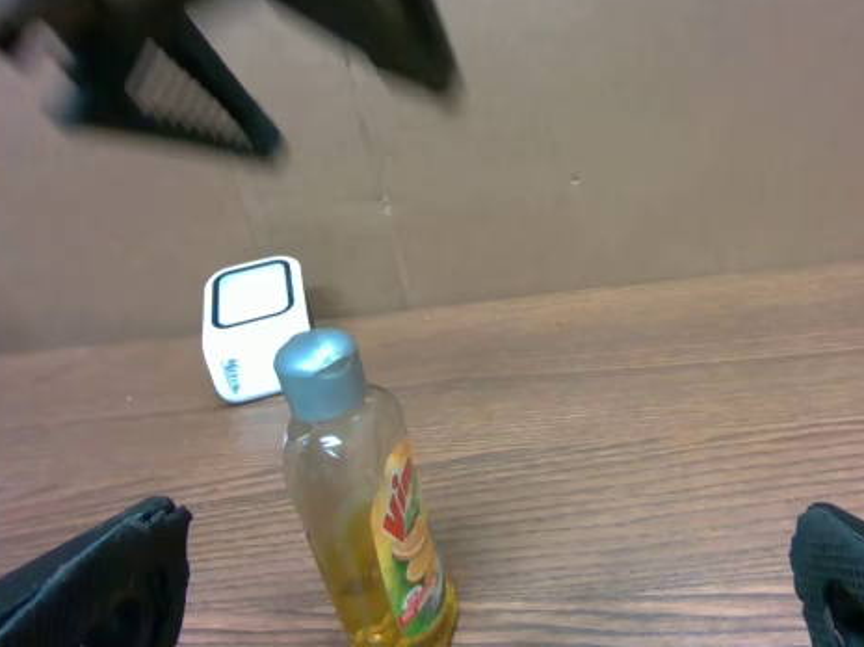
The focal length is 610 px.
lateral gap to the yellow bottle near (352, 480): 6cm left
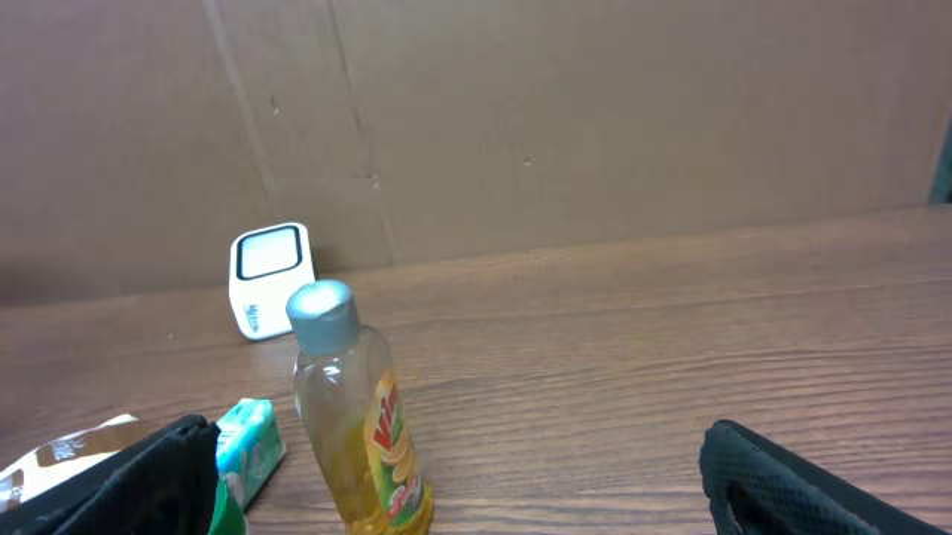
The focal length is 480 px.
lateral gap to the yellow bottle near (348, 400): 6cm left
